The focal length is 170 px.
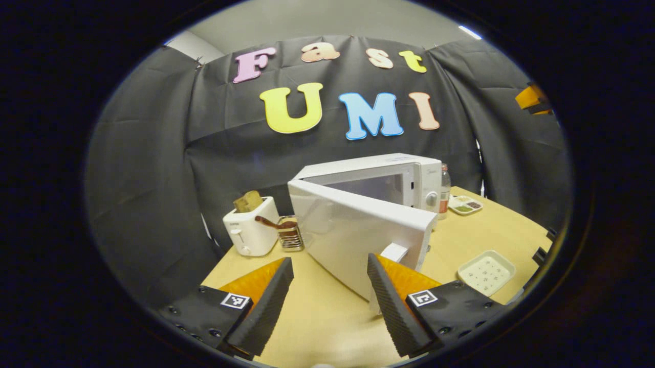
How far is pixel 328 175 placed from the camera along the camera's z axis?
430 mm

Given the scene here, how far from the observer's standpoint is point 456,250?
34.3 centimetres

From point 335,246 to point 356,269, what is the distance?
0.064 m

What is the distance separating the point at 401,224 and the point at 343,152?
0.764 meters

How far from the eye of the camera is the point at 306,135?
0.814 metres

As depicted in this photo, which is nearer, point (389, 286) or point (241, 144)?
point (389, 286)

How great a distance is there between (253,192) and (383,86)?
3.355ft

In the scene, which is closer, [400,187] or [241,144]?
[400,187]

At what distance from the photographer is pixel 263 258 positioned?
485mm

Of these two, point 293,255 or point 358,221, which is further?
point 293,255

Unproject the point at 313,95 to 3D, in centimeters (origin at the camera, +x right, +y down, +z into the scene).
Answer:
(-7.6, -58.6, 78.5)

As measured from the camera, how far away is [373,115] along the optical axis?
842mm

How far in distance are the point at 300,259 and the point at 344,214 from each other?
0.342 metres

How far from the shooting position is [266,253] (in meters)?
0.503

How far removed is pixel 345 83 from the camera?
31.38 inches

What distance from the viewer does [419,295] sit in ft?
0.208

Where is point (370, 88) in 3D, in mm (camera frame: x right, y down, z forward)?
(271, -695, 813)

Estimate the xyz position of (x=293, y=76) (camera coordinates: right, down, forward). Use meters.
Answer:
(-0.203, -0.759, 0.758)

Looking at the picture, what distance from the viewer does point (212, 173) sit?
73.8 centimetres

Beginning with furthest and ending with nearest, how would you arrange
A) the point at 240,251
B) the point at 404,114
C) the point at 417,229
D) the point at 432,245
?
the point at 404,114, the point at 240,251, the point at 432,245, the point at 417,229

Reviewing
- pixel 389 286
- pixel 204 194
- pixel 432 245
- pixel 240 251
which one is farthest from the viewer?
pixel 204 194

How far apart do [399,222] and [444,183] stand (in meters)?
0.503

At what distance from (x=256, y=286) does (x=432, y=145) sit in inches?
45.89
